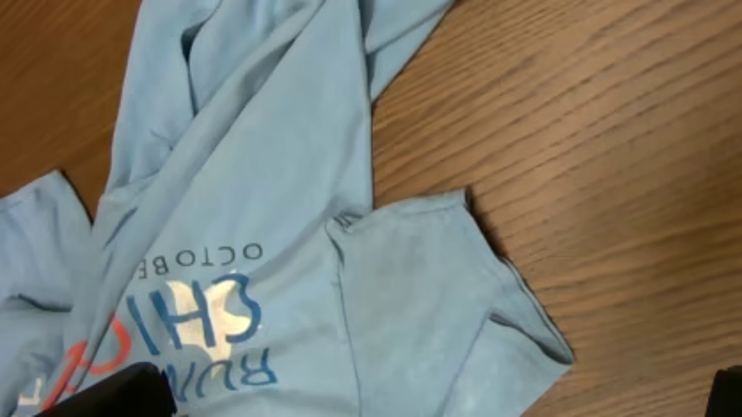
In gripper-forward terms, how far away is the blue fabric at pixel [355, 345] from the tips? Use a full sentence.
Along where the gripper points, the separation between its tips and the blue fabric at pixel [355, 345] is 239 mm.
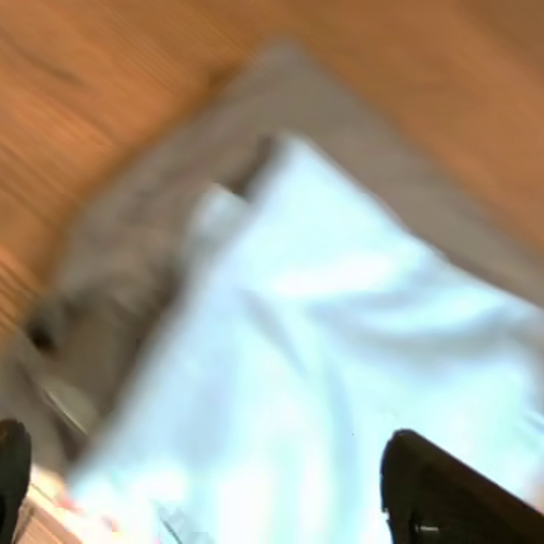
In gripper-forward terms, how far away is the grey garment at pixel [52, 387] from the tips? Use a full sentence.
Along where the gripper points, the separation between its tips and the grey garment at pixel [52, 387] is 125 mm.
